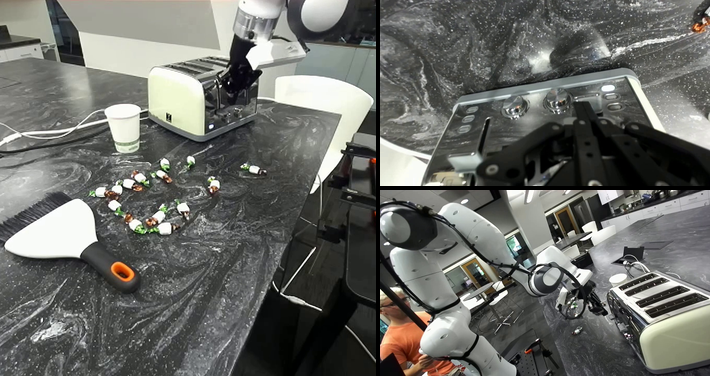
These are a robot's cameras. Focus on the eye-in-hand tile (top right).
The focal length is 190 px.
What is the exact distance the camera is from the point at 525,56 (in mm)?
261

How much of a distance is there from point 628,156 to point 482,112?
0.208m

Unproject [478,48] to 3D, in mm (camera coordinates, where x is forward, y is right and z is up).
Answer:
(253, -91, 60)

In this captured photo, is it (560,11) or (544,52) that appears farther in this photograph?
(544,52)

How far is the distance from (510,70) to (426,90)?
142mm

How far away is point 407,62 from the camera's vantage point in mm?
267

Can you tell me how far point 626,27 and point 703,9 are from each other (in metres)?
0.086

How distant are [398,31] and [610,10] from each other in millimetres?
263

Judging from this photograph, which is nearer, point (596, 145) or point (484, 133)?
point (596, 145)

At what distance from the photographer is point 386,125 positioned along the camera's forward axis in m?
0.350

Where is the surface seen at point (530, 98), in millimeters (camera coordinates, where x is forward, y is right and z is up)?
(257, -22, -7)

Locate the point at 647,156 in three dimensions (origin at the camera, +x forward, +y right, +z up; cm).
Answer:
(8.8, 4.7, -2.9)

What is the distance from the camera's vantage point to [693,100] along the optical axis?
303mm

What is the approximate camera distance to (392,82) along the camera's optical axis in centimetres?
28.9

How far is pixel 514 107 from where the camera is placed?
237 millimetres

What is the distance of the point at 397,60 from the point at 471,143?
168mm

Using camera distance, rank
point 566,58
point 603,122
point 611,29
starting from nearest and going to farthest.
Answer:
point 603,122 < point 611,29 < point 566,58

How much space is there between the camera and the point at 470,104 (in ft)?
0.904

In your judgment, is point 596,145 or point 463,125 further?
point 463,125

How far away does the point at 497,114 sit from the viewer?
248mm

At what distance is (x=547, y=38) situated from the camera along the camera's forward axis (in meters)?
0.244

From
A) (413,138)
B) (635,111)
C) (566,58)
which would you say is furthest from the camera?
(413,138)

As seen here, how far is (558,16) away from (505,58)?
0.297 feet
